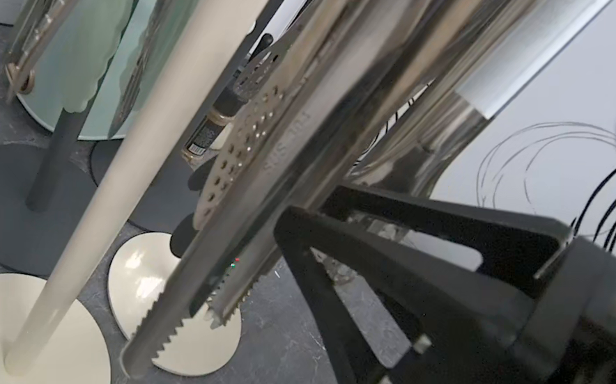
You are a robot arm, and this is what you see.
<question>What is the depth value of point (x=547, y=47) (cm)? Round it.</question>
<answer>25 centimeters</answer>
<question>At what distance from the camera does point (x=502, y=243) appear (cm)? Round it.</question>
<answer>18 centimeters</answer>
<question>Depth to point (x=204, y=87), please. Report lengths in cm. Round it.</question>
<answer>18 centimeters</answer>
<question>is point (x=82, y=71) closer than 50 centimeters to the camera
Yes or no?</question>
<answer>Yes</answer>
